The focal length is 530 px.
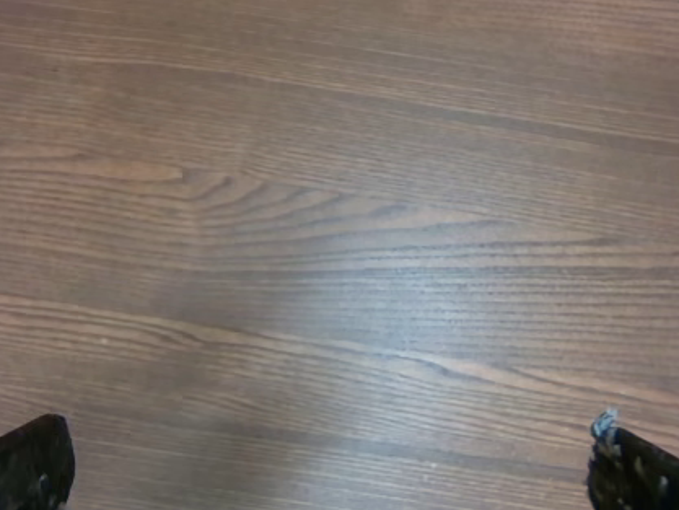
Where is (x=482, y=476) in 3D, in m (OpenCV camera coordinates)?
(0.113, 0.174, 0.412)

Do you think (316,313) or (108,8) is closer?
(316,313)

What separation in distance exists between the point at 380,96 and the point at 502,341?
23.1 centimetres

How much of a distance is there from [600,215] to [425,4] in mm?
244

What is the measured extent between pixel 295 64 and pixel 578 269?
30.0 cm

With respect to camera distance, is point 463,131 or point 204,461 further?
point 463,131

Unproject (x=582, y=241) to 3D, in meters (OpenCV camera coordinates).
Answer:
(0.208, -0.011, 0.451)

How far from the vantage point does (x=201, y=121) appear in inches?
17.57

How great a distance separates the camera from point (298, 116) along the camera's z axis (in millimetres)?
453

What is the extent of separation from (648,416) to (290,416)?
0.961ft

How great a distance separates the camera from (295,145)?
0.448 metres

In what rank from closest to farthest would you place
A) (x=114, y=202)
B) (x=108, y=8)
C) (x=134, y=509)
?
(x=134, y=509) → (x=114, y=202) → (x=108, y=8)

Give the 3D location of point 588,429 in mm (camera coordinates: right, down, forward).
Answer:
(202, 141, 424)

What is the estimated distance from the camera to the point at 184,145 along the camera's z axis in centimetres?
44.2

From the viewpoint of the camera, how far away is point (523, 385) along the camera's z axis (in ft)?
1.400

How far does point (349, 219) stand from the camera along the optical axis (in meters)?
0.440

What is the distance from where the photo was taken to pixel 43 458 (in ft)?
0.282

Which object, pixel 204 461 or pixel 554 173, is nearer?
pixel 204 461

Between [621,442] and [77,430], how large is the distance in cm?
40.9

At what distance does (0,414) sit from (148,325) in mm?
127

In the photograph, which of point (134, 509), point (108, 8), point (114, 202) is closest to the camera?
point (134, 509)

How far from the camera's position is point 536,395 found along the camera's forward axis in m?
0.426

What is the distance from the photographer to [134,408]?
1.324 feet
